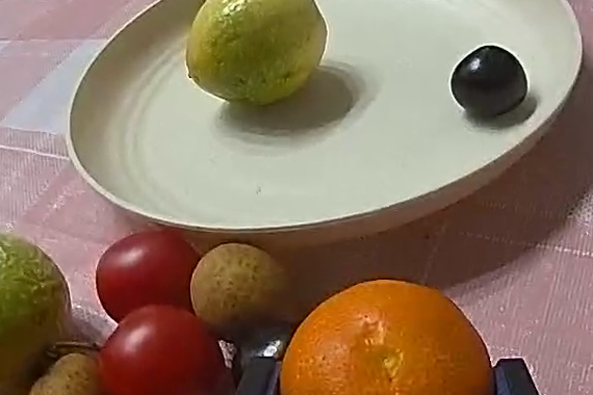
Q1. If the wrist camera rolled 180 degrees about its lens axis, on which side of the green fruit at (260,31) would the orange at (387,378) appear, right or left?
A1. Left.

Q2. In a depth visualization where nearer surfaces are drawn brighter, which would appear brighter, the green fruit at (260,31) or the orange at (387,378)?
A2. The orange.

